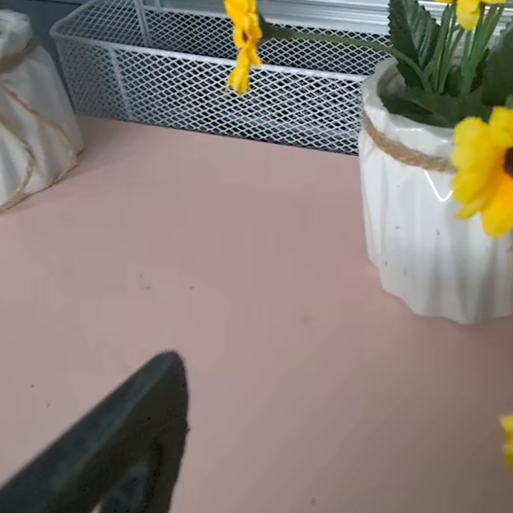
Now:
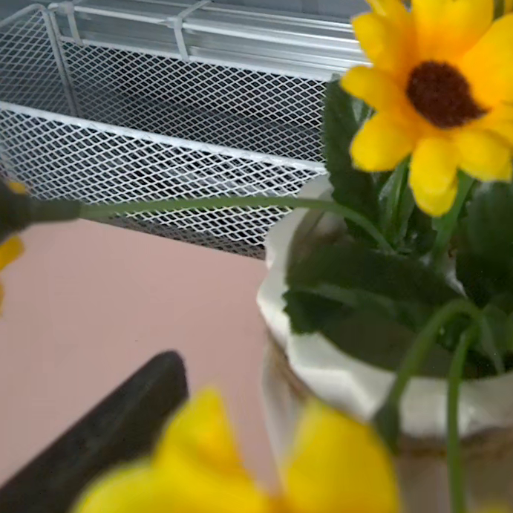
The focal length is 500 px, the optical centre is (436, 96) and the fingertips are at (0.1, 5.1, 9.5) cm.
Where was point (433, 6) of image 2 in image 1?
out of view
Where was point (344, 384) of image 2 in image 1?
[419, 137]
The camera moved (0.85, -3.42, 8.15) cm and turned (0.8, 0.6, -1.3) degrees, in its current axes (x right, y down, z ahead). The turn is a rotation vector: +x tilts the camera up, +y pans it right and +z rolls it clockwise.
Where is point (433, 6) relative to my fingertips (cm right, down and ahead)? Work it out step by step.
In image 1: out of view, so can't triangulate
Estimated depth ≈ 8.7 cm
Right of the camera = (x - centre x) · depth / focal length = (433 - 436) · 8.7 / 500 = -0.1 cm
Down from the camera = (y - centre y) · depth / focal length = (6 - 96) · 8.7 / 500 = -1.6 cm
From the fingertips = (right, down, depth) - fingertips = (-0.1, -1.6, 8.7) - (0.1, 5.1, 9.5) = (-0.2, -6.7, -0.8) cm
Between the fingers? no
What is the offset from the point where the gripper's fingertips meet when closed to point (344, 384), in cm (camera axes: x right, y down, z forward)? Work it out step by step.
In image 1: (419, 137)
Lens distortion: small
Without the rotation = (419, 137) rotated by (-0.8, -0.6, 1.3) degrees = (413, 144)
Shift in y = 144 - 384 = -240 px
Pixels from centre = 144 - 96 = 48 px
Depth = (focal length · move down - pixels from centre · move ahead) / shift = (500 · (-3.42) - 48 · 8.15) / (-240) = (-1710 - 391.2) / (-240) = -2101.2 / (-240) = 8.8 cm
Right of the camera ≈ -1.6 cm
Down from the camera ≈ 4.7 cm
From the fingertips = (right, down, depth) - fingertips = (-1.6, 4.7, 8.8) - (0.1, 5.1, 9.5) = (-1.7, -0.4, -0.7) cm
Between the fingers? yes
